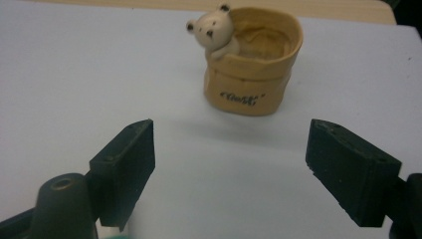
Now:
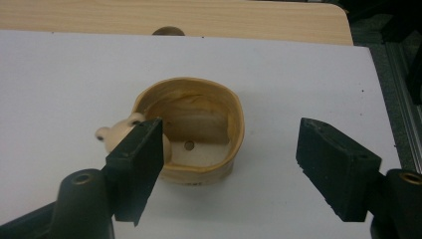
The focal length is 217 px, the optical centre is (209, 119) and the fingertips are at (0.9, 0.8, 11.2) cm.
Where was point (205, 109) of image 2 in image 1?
[260, 51]
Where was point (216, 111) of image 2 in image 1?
[270, 53]
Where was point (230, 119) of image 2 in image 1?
[286, 48]
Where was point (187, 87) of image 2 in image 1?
[253, 17]
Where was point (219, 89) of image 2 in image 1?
[281, 16]
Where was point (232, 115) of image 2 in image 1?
[290, 43]
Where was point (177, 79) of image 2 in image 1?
[246, 7]
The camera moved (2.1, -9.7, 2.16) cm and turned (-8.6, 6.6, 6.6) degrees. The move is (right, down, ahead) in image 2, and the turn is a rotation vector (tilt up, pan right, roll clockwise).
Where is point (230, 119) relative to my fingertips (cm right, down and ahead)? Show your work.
Same point in image 1: (286, 48)
Lens distortion: small
Without the rotation = (286, 48) rotated by (8.6, -6.6, -6.6) degrees = (252, 5)
Shift in y = 5 − 119 = -114 px
Pixels from centre = 5 − 119 = -114 px
Depth = (focal length × move down − pixels from centre × move ahead) / shift = (217 × (-9.7) − (-114) × 2.16) / (-114) = (-2104.9 − (-246.24)) / (-114) = -1858.66 / (-114) = 16.3 cm
Right of the camera = (x − centre x) × depth / focal length = (230 − 209) × 16.3 / 217 = 1.6 cm
Down from the camera = (y − centre y) × depth / focal length = (119 − 119) × 16.3 / 217 = 0.0 cm
From the fingertips = (right, down, depth) − fingertips = (1.6, 0.0, 16.3) − (0.9, 0.8, 11.2) = (0.7, -0.8, 5.1) cm
Is that point where the fingertips would close? no
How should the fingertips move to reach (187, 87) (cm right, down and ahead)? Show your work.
Same point in image 1: (253, 17)
Lens distortion: small
Without the rotation = (253, 17) rotated by (8.6, -6.6, -6.6) degrees = (215, -28)
Shift in y = -28 − 87 = -115 px
Pixels from centre = -28 − 119 = -147 px
Depth = (focal length × move down − pixels from centre × move ahead) / shift = (217 × (-9.7) − (-147) × 2.16) / (-115) = (-2104.9 − (-317.52)) / (-115) = -1787.38 / (-115) = 15.5 cm
Right of the camera = (x − centre x) × depth / focal length = (187 − 209) × 15.5 / 217 = -1.6 cm
Down from the camera = (y − centre y) × depth / focal length = (87 − 119) × 15.5 / 217 = -2.3 cm
From the fingertips = (right, down, depth) − fingertips = (-1.6, -2.3, 15.5) − (0.9, 0.8, 11.2) = (-2.5, -3.1, 4.3) cm
Is that point where the fingertips would close? no
